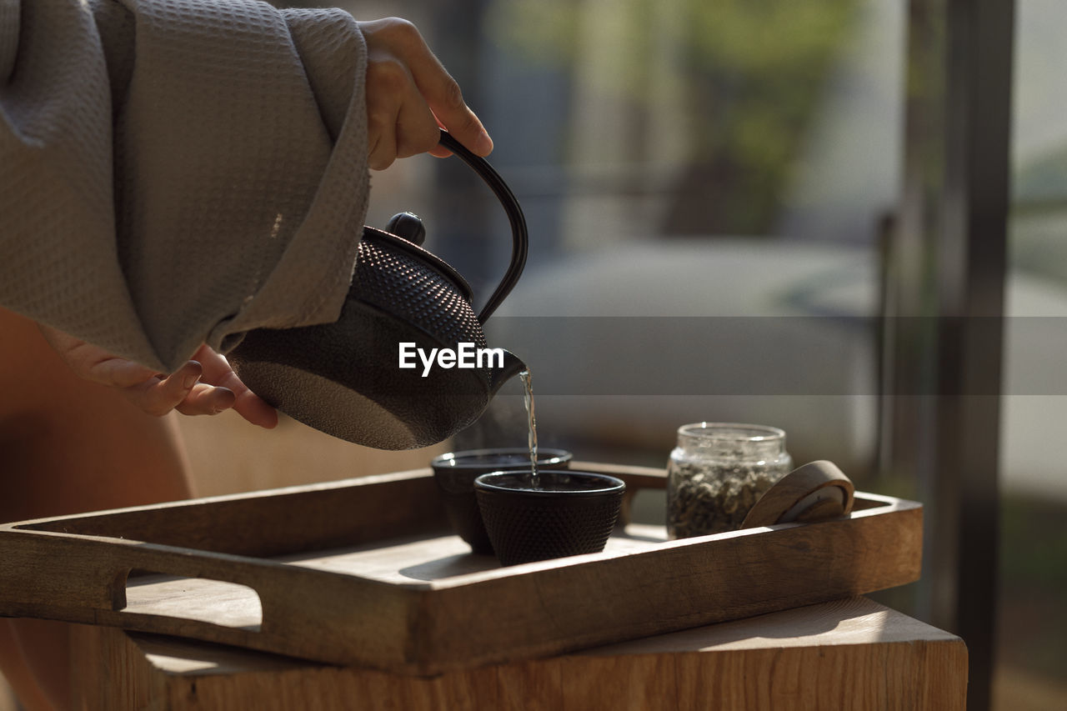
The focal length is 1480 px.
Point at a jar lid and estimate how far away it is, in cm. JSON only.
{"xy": [804, 497], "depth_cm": 79.9}
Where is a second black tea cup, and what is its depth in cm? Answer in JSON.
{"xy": [473, 468], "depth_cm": 87.1}
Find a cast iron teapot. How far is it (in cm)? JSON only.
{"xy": [374, 334], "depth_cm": 69.9}
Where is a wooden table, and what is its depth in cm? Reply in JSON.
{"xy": [574, 681], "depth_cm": 69.4}
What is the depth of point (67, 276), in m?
0.655
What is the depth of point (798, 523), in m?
0.796
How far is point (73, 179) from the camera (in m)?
0.648
